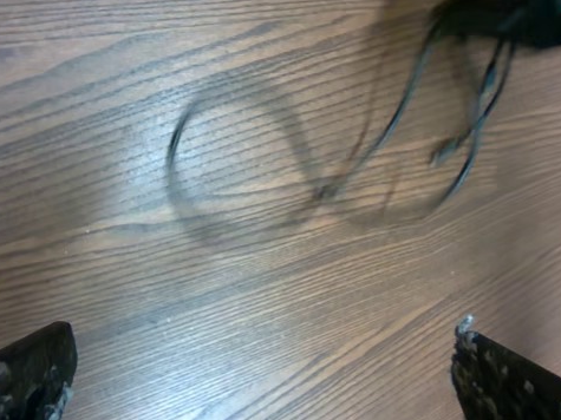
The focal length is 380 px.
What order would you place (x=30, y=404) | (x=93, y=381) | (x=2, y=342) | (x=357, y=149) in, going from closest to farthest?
1. (x=30, y=404)
2. (x=2, y=342)
3. (x=93, y=381)
4. (x=357, y=149)

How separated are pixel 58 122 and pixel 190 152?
0.09m

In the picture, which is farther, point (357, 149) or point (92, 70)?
point (357, 149)

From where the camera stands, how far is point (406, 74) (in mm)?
357

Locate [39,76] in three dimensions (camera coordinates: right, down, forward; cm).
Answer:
(-15.5, -8.6, 24.1)

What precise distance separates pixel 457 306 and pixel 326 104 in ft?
0.84

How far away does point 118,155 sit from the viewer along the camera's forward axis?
26.4cm

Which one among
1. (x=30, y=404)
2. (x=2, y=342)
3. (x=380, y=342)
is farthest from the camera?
(x=380, y=342)

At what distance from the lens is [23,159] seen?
0.24 metres

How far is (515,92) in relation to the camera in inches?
16.41

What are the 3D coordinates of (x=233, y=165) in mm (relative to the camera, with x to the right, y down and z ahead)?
(-37, -34, 298)

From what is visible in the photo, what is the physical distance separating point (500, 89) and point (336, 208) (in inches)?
9.18

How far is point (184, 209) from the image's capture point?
28.5cm

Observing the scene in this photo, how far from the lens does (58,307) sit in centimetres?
25.6

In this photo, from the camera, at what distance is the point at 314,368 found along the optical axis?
1.124 feet

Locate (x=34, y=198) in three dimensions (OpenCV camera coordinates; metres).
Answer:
(-0.161, -0.007, 0.246)

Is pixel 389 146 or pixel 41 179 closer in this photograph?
pixel 41 179

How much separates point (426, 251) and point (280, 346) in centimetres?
17.3

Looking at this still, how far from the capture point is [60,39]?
244 mm

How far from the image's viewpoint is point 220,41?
0.29 m

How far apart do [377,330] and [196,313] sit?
0.580ft

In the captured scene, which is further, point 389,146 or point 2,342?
point 389,146

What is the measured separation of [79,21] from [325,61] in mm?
185
